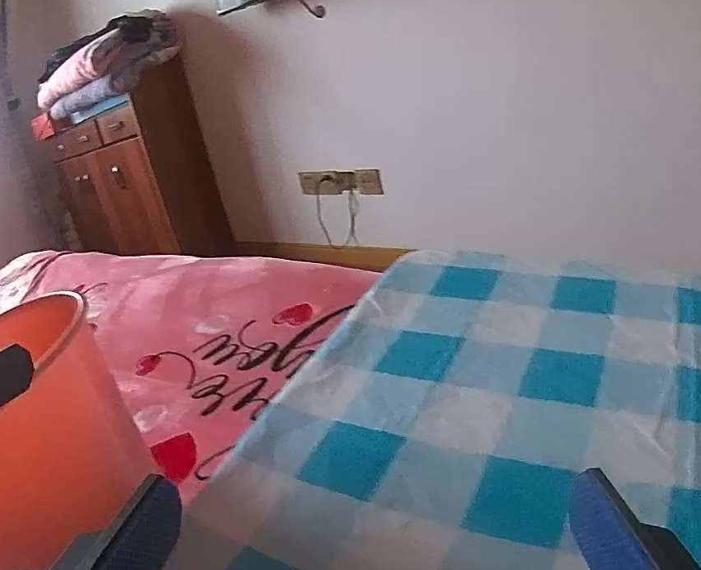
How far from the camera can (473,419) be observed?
12.59 inches

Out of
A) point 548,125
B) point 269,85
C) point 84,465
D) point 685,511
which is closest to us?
point 685,511

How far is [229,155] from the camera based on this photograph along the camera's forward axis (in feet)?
6.703

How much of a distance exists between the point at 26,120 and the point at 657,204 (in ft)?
9.366

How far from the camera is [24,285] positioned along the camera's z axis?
3.948 ft

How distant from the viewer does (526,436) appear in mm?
295

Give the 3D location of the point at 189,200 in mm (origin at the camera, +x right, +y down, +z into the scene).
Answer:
(-677, -362, 2050)

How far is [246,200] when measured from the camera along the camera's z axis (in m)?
2.123

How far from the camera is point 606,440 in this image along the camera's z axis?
0.273 m

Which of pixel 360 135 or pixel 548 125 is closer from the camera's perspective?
pixel 548 125

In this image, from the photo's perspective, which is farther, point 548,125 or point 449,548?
point 548,125

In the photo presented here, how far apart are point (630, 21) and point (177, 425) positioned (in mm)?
1337

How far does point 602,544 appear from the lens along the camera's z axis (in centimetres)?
8.5

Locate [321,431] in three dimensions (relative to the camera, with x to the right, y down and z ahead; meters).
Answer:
(-0.021, 0.101, 0.342)

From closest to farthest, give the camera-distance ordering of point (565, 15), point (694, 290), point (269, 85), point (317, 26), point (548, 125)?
point (694, 290), point (565, 15), point (548, 125), point (317, 26), point (269, 85)

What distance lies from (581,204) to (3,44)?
2.798m

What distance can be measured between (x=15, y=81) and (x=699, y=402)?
9.778 feet

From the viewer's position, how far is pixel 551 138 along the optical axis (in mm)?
1328

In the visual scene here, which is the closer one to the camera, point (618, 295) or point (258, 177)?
point (618, 295)

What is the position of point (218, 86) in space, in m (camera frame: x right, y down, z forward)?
(-0.530, -0.800, 1.879)

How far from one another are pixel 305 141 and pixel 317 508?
1.657 m

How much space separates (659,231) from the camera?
4.174ft

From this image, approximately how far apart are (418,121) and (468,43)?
1.011 feet
